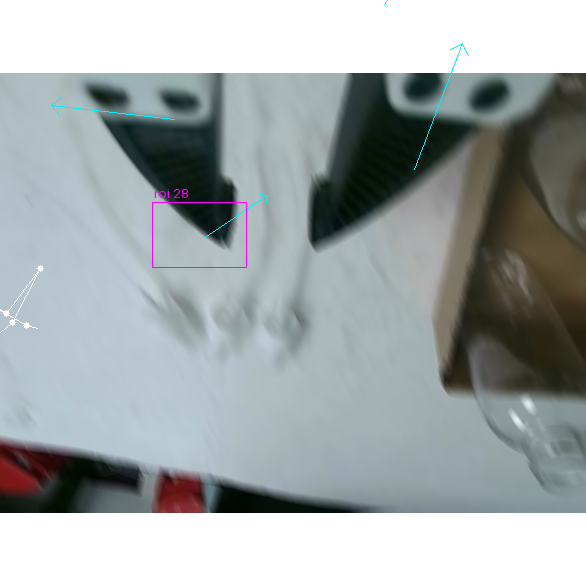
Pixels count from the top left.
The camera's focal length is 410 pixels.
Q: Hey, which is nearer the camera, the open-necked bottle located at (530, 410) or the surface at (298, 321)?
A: open-necked bottle located at (530, 410)
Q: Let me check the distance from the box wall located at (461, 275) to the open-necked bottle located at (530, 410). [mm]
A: 66
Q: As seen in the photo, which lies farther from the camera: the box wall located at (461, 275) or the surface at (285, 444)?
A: surface at (285, 444)
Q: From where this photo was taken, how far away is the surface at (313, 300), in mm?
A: 258
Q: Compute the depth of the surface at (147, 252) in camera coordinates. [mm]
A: 259
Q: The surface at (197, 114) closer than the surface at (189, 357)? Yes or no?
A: Yes
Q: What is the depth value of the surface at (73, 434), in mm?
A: 418
